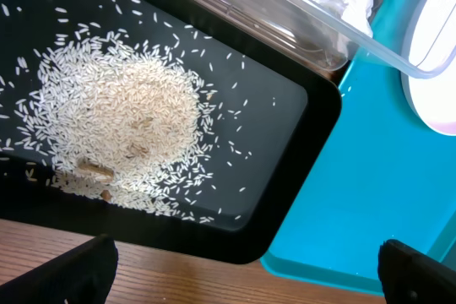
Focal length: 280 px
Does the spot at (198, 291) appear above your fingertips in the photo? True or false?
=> False.
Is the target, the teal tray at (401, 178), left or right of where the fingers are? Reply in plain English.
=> Right for the teal tray at (401, 178).
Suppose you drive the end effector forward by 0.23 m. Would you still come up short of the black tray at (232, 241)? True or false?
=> False
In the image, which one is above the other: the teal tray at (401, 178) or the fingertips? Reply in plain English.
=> The teal tray at (401, 178) appears above the fingertips in the image.
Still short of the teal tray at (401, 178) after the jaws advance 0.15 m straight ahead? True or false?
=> True
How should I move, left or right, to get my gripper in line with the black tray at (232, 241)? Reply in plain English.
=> Left!
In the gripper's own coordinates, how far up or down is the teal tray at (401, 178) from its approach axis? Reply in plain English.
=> For the arm to point straight at the teal tray at (401, 178), its up/down shift in the gripper's own frame is 0.108 m down.
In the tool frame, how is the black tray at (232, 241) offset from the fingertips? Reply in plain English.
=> Shift 0.017 m left, 0.137 m down and 0.146 m forward.
